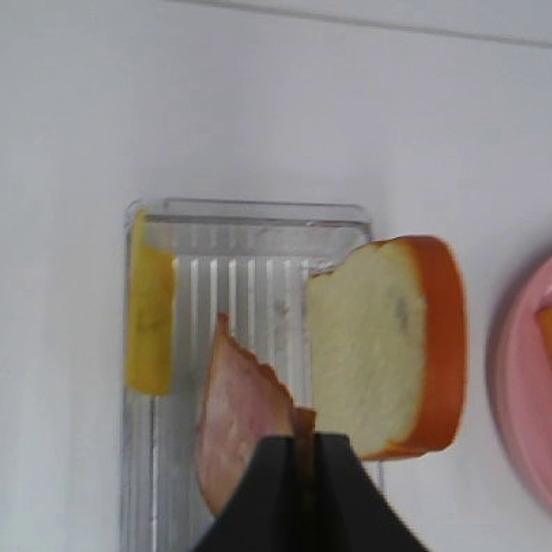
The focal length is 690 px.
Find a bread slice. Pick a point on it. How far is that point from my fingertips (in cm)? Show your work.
Where the fingertips would meet: at (298, 484), depth ≈ 12.1 cm
Bread slice: at (386, 314), depth ≈ 30.9 cm
Forward = object depth - fingertip depth = 30.9 - 12.1 = 18.8 cm
Right of the fingertips ≈ 4.0 cm
Down from the fingertips ≈ -2.7 cm
Total distance = sqrt(forward^2 + right^2 + down^2) = sqrt(18.8^2 + 4.0^2 + (-2.7)^2) = 19.4 cm
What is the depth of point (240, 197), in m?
0.416
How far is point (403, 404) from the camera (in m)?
0.291
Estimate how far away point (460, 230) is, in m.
0.448
